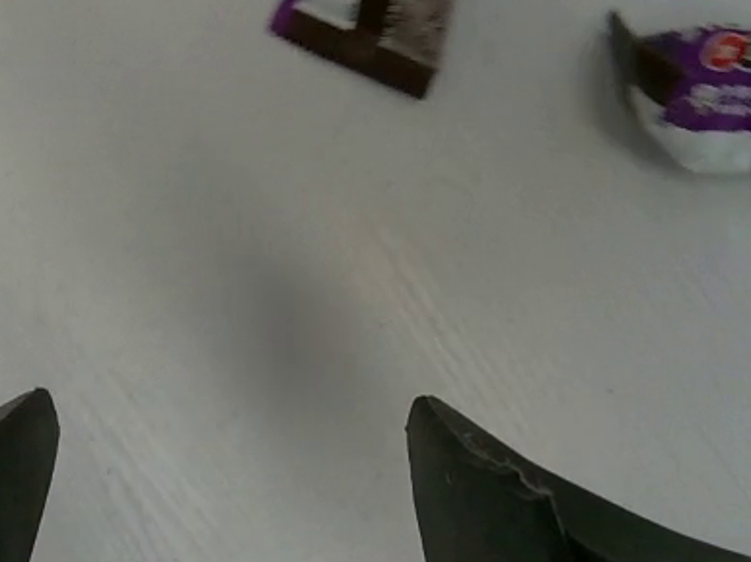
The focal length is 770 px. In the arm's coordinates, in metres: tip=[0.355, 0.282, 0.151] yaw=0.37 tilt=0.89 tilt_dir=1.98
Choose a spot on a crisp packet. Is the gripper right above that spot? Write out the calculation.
Crisp packet: pixel (740, 102)
Where the gripper would land: (264, 374)
Offset right in the image ≈ 0.146 m
Offset up in the image ≈ 0.086 m
Image right, in the arm's axes = (cos(yaw), sin(yaw)) = (cos(0.37), sin(0.37)) = (0.932, 0.362)
Image up, in the arm's axes = (-sin(yaw), cos(yaw)) = (-0.362, 0.932)
Move = offset right × image right + offset up × image up = 0.146 × (0.932, 0.362) + 0.086 × (-0.362, 0.932) = (0.105, 0.133) m
New position = tip + move = (0.355, 0.282) + (0.105, 0.133) = (0.460, 0.415) m
Length of the move = √(0.105² + 0.133²) = 0.169 m
Lined up (within 0.02 m)? 0.169 ≥ 0.02, so no
